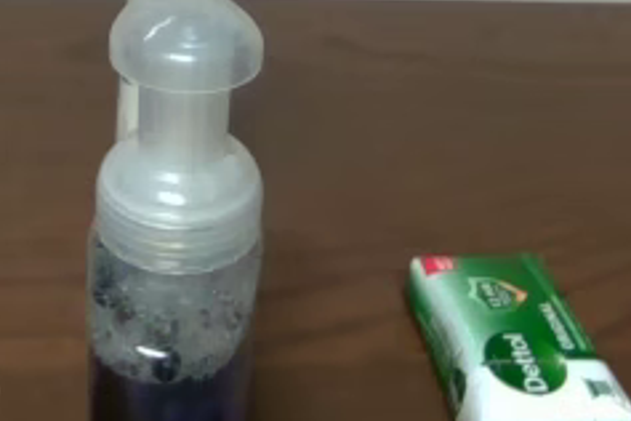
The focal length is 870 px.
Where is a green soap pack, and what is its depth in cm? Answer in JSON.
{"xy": [541, 406], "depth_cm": 28.1}
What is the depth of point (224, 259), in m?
0.192
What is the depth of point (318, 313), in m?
0.350
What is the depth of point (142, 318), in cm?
19.5
